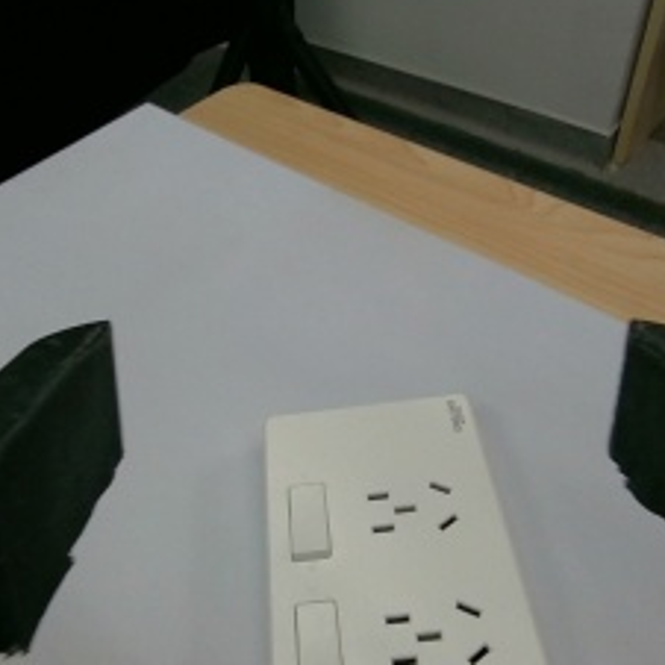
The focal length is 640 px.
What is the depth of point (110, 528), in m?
0.266
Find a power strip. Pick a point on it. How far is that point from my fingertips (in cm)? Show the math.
Where the fingertips would meet: pixel (361, 348), depth ≈ 11.2 cm
Power strip: pixel (395, 587), depth ≈ 21.3 cm
Ahead = object depth − fingertip depth = 21.3 − 11.2 = 10.1 cm
Right of the fingertips ≈ 2.0 cm
Down from the fingertips ≈ 8.6 cm
Total distance = √(ahead² + right² + down²) = √(10.1² + 2.0² + 8.6²) = 13.4 cm
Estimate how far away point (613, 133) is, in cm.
139.4
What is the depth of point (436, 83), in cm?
160.6
